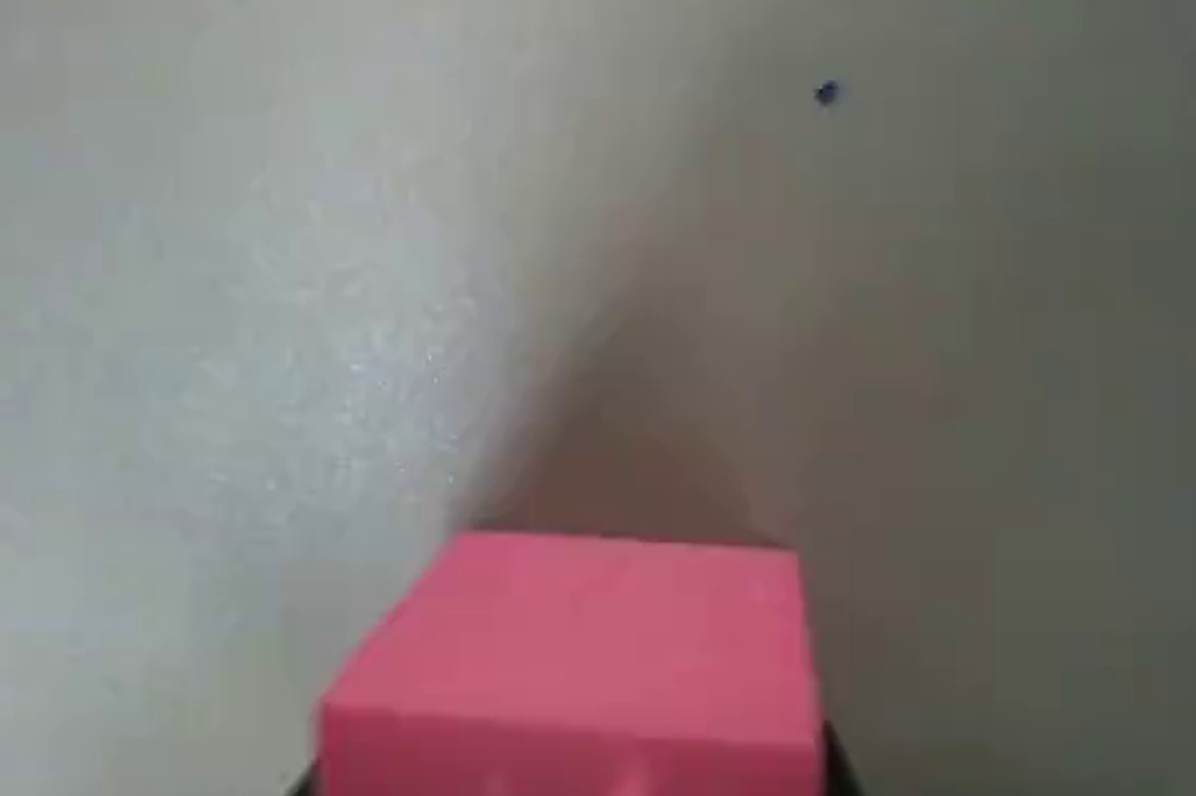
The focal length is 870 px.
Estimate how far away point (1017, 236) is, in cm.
13.4
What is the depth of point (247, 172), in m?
0.15
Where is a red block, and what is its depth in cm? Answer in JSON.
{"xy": [574, 765], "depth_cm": 10.0}
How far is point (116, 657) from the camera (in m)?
0.17
